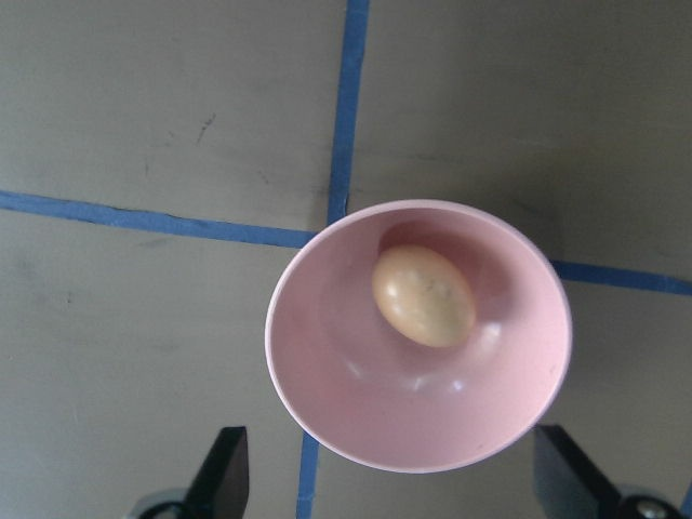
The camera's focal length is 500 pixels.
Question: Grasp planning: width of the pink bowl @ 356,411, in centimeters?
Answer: 13.1

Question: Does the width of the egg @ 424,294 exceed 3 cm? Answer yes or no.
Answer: yes

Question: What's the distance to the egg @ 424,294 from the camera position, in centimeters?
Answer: 23.9

